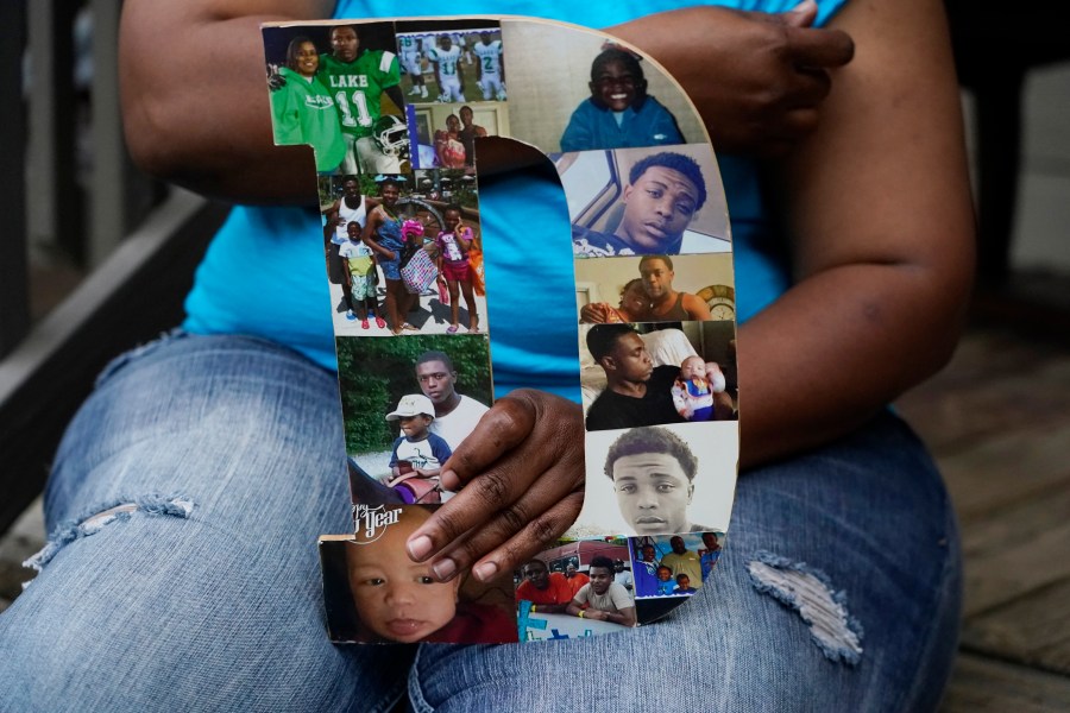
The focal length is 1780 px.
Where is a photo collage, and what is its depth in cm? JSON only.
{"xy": [444, 322], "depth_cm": 100.8}
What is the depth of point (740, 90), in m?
1.121
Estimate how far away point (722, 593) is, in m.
1.079
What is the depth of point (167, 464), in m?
1.149
